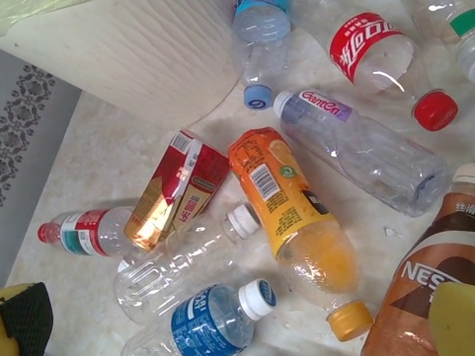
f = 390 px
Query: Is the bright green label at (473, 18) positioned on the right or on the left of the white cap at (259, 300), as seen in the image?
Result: right
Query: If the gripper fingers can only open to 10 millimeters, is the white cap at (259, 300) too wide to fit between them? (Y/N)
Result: Y
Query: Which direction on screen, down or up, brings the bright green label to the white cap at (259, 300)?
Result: down
